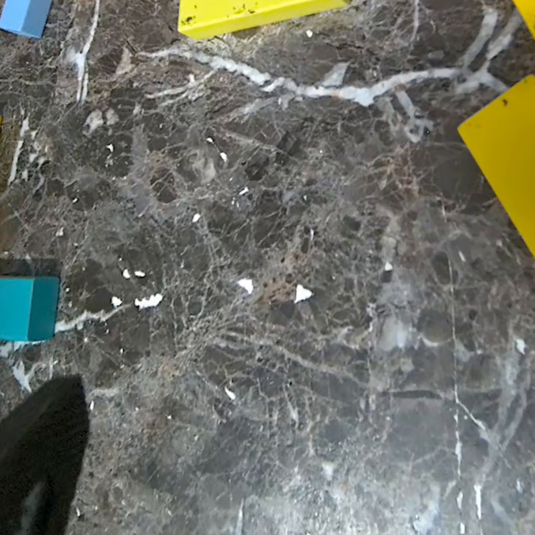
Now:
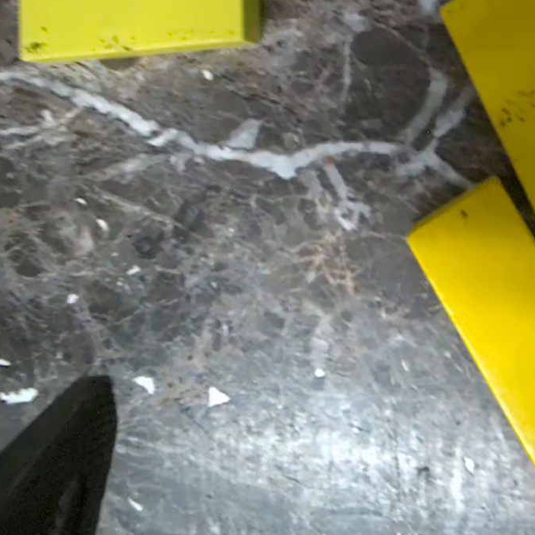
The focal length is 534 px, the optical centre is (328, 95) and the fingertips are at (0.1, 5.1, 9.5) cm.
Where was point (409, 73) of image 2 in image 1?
[466, 12]
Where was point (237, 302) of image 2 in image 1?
[323, 210]
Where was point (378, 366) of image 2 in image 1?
[438, 258]
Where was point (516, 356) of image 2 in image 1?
out of view
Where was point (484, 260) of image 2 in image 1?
[523, 139]
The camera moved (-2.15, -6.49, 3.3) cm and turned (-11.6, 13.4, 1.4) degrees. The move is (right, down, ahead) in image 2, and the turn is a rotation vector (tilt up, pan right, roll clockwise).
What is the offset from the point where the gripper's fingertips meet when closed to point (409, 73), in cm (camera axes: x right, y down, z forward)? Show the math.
In image 1: (466, 12)
Lens distortion: small
Without the rotation = (466, 12) rotated by (11.6, -13.4, -1.4) degrees = (338, -102)
Disparity in y = -102 - 73 = -175 px
Pixels from centre = -102 - 95 = -197 px
Depth = (focal length × move down - pixels from centre × move ahead) / disparity = (534 × (-6.49) - (-197) × 3.3) / (-175) = (-3465.66 - (-650.1)) / (-175) = -2815.56 / (-175) = 16.1 cm
Right of the camera = (x - centre x) × depth / focal length = (409 - 328) × 16.1 / 534 = 2.4 cm
Down from the camera = (y - centre y) × depth / focal length = (73 - 95) × 16.1 / 534 = -0.7 cm
Offset = (right, down, depth) - fingertips = (2.4, -0.7, 16.1) - (0.1, 5.1, 9.5) = (2.3, -5.8, 6.6) cm
If I closed now, would that point be between the fingertips? no
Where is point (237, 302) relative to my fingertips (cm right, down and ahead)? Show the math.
In image 1: (323, 210)
Lens distortion: small
Without the rotation = (323, 210) rotated by (11.6, -13.4, -1.4) degrees = (198, 103)
Disparity in y = 103 - 302 = -199 px
Pixels from centre = 103 - 95 = 8 px
Depth = (focal length × move down - pixels from centre × move ahead) / disparity = (534 × (-6.49) - 8 × 3.3) / (-199) = (-3465.66 - 26.4) / (-199) = -3492.06 / (-199) = 17.5 cm
Right of the camera ≈ -3.0 cm
Down from the camera ≈ 6.4 cm
Offset = (right, down, depth) - fingertips = (-3.0, 6.4, 17.5) - (0.1, 5.1, 9.5) = (-3.1, 1.3, 8.0) cm
If I closed now, would that point be between the fingertips? no
